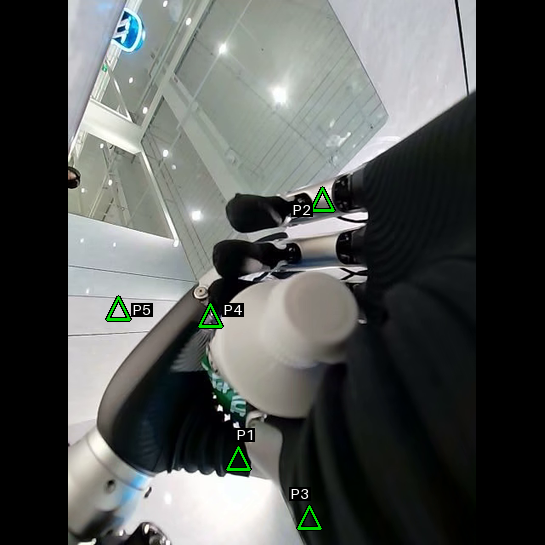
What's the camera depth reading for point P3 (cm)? 5.7 centimetres
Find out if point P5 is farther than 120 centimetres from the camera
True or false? true
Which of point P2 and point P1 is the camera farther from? point P1
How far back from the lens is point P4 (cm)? 17.6 centimetres
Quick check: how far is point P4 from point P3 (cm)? 12.9 centimetres
